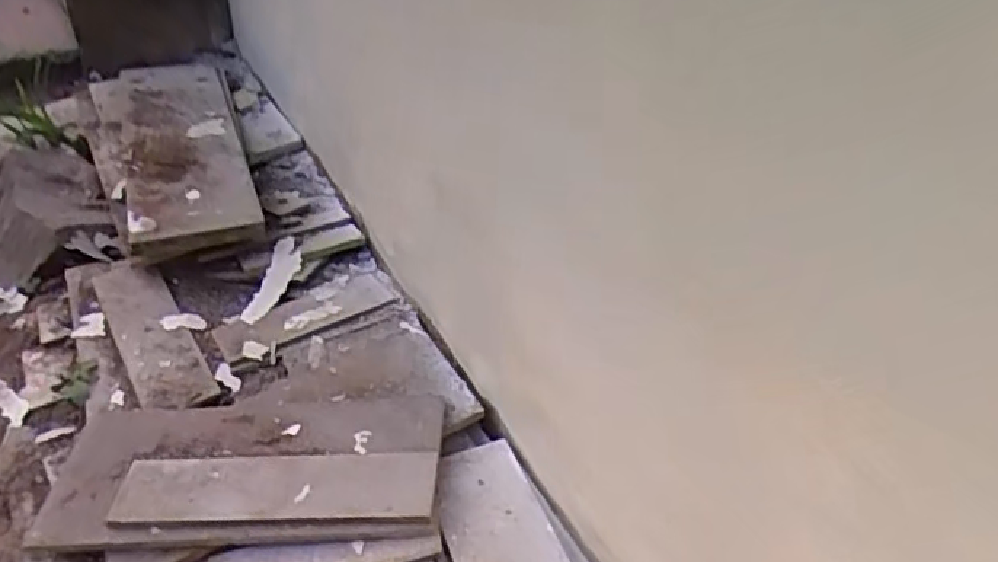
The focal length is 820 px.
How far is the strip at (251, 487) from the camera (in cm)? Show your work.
Edge pixels: (117, 491), (436, 485)
Real size: about 27.5 cm
Size in pixels = sqrt((436 - 117)^2 + (491 - 485)^2) = 319 px
Distance from the camera = focal length * real size / size in pixels = 820 * 27.5 / 319 = 70.7 cm
